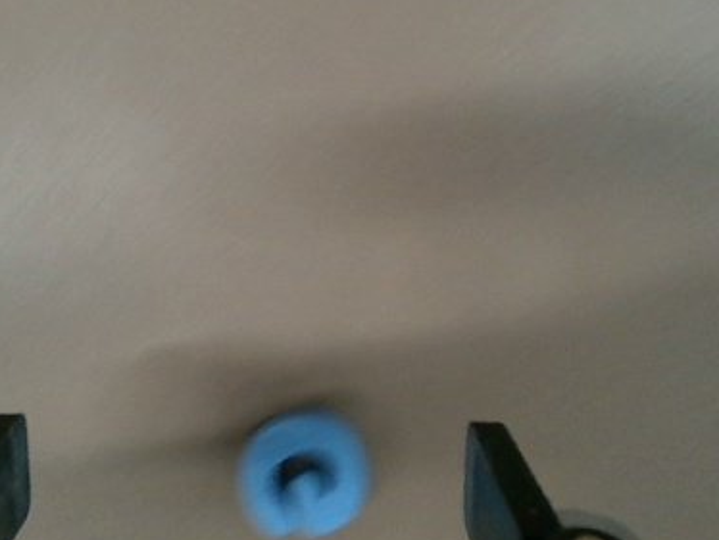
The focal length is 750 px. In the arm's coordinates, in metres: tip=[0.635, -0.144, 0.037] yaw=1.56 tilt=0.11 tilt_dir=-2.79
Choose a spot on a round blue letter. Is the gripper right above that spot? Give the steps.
Round blue letter: at (304, 467)
Spot straight below the gripper: (264, 400)
Offset right in the picture ≈ 0.011 m
Offset up in the picture ≈ -0.018 m
Picture right, in the arm's axes = (cos(yaw), sin(yaw)) = (cos(1.56), sin(1.56)) = (0.011, 1.000)
Picture up, in the arm's axes = (-sin(yaw), cos(yaw)) = (-1.000, 0.011)
Move = offset right × picture right + offset up × picture up = 0.011 × (0.011, 1.000) + (-0.018) × (-1.000, 0.011) = (0.018, 0.011) m
Target = tip + move = (0.635, -0.144) + (0.018, 0.011) = (0.653, -0.133) m
Length of the move = √(0.018² + 0.011²) = 0.021 m
Lined up (within 0.02 m)? 0.021 ≥ 0.02, so no
